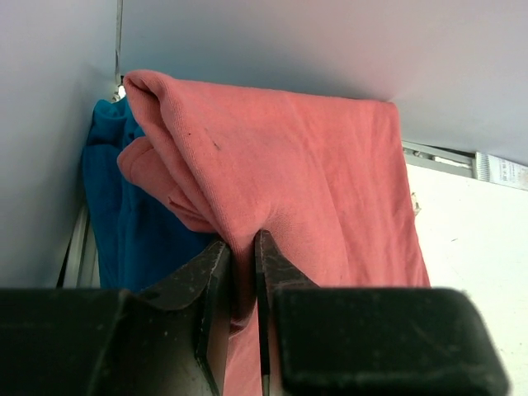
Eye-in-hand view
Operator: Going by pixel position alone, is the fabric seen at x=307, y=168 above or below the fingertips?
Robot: Above.
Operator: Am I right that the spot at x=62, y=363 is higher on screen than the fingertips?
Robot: No.
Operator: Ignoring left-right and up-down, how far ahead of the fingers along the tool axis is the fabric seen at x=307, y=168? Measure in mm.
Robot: 58 mm.
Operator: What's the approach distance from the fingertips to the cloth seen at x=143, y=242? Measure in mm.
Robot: 21 mm.
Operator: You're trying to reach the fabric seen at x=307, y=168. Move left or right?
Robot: Right.
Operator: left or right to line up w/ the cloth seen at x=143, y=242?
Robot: Left.
